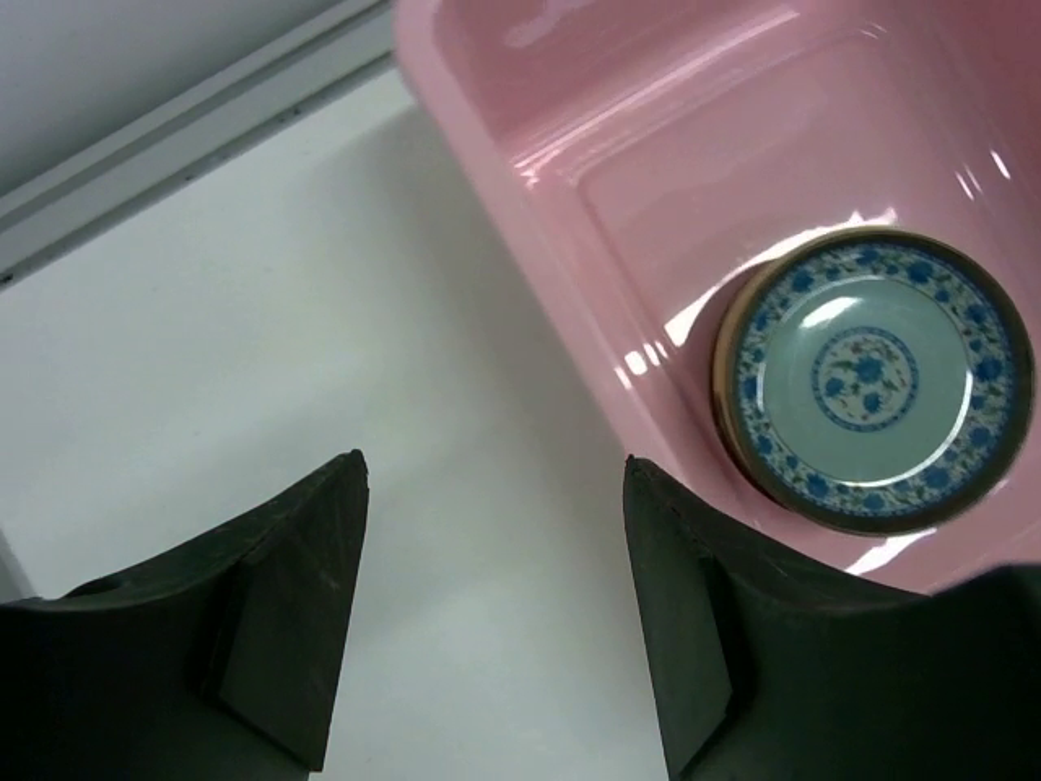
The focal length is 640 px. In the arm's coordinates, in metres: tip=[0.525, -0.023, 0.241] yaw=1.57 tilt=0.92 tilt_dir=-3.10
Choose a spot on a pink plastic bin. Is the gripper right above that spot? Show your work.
Pink plastic bin: at (653, 147)
Spot straight below the gripper: (534, 442)
Offset right in the image ≈ 0.070 m
Offset up in the image ≈ 0.167 m
Image right, in the arm's axes = (cos(yaw), sin(yaw)) = (cos(1.57), sin(1.57)) = (0.001, 1.000)
Image up, in the arm's axes = (-sin(yaw), cos(yaw)) = (-1.000, 0.001)
Move = offset right × image right + offset up × image up = 0.070 × (0.001, 1.000) + 0.167 × (-1.000, 0.001) = (-0.167, 0.070) m
Goal = tip + move = (0.525, -0.023) + (-0.167, 0.070) = (0.358, 0.047) m
Distance to move = √((-0.167)² + 0.070²) = 0.181 m
Lined up (within 0.02 m)? 0.181 ≥ 0.02, so no
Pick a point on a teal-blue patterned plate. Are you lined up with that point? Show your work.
Teal-blue patterned plate: at (875, 358)
Spot straight below the gripper: (534, 442)
Offset right in the image ≈ 0.176 m
Offset up in the image ≈ 0.042 m
Image right, in the arm's axes = (cos(yaw), sin(yaw)) = (cos(1.57), sin(1.57)) = (0.001, 1.000)
Image up, in the arm's axes = (-sin(yaw), cos(yaw)) = (-1.000, 0.001)
Move = offset right × image right + offset up × image up = 0.176 × (0.001, 1.000) + 0.042 × (-1.000, 0.001) = (-0.042, 0.176) m
Goal = tip + move = (0.525, -0.023) + (-0.042, 0.176) = (0.483, 0.153) m
Distance to move = √((-0.042)² + 0.176²) = 0.181 m
Lined up (within 0.02 m)? 0.181 ≥ 0.02, so no
